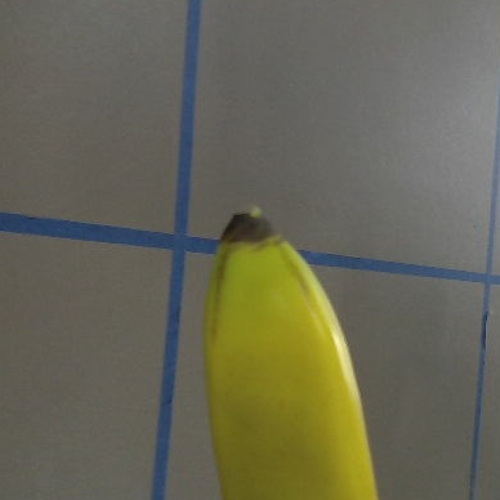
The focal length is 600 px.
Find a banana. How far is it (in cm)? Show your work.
Pixel: (290, 445)
Endpoints: (209, 403), (355, 379)
Span in the image = √((355 - 209)² + (403 - 379)²) = 148 px
True span ≈ 3.4 cm
Depth = focal length · true span / span in the image = 600 · 3.4 / 148 = 13.8 cm
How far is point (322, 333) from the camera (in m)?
0.134
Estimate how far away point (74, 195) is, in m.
0.340
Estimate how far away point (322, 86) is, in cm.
46.6
